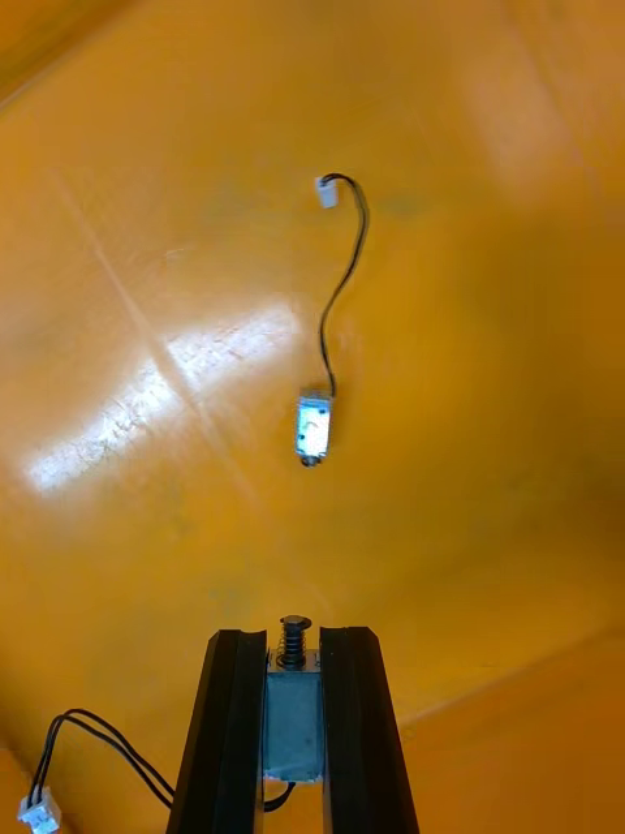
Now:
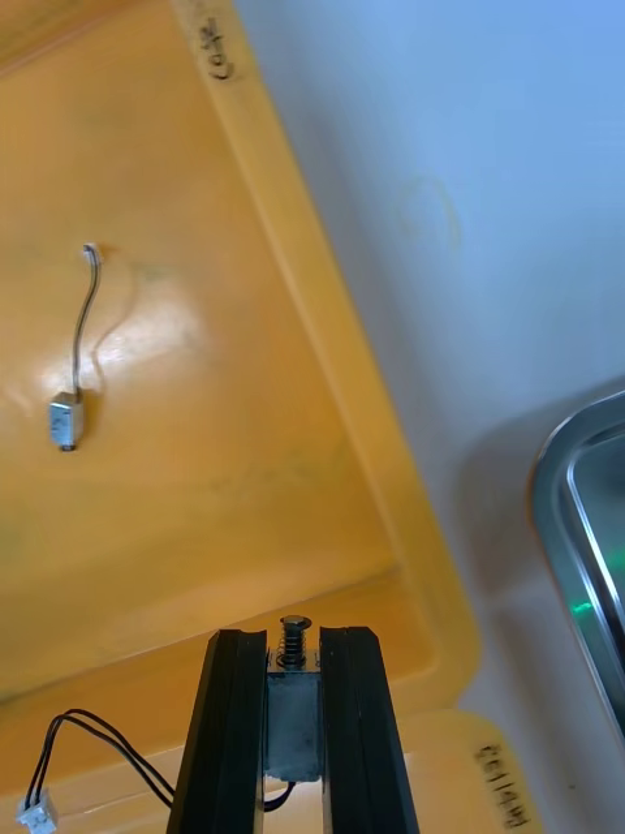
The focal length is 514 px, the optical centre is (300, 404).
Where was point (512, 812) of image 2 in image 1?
out of view
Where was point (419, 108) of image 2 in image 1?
out of view
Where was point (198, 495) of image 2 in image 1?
[490, 499]
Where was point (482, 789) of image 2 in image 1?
out of view
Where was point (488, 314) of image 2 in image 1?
out of view
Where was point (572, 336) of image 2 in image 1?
out of view
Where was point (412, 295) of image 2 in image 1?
out of view
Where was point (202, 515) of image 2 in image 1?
[496, 524]
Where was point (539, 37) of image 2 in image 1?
out of view
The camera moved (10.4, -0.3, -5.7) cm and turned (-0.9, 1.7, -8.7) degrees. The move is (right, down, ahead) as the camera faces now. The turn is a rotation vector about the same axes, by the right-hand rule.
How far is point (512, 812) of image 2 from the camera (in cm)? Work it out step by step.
Same point in image 1: out of view, so can't triangulate
Estimated depth ≈ 18.4 cm
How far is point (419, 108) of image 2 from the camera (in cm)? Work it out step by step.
Same point in image 1: out of view, so can't triangulate
Estimated depth ≈ 20.5 cm
